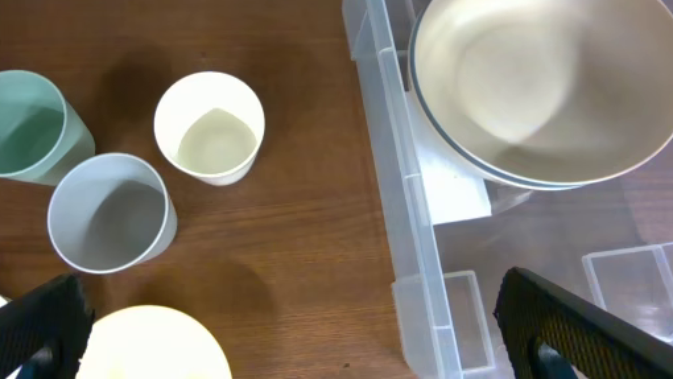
Would a gripper entering from the right border of the photo reach the small cream round cup @ (205, 93) sooner than one entering from the left border?
A) yes
B) no
B
If someone wants the gripper to back off from the small cream round cup @ (205, 93), which way, right or left, should they move it in the camera's view?
A) left
B) right
B
Where would you grab the container @ (577, 234), its right or left side, to pull it in toward the middle of the image?
A) left
B) right
A
Is a leftward sweep from the image centre the one that risks meeting the container @ (577, 234)?
A) no
B) yes
A
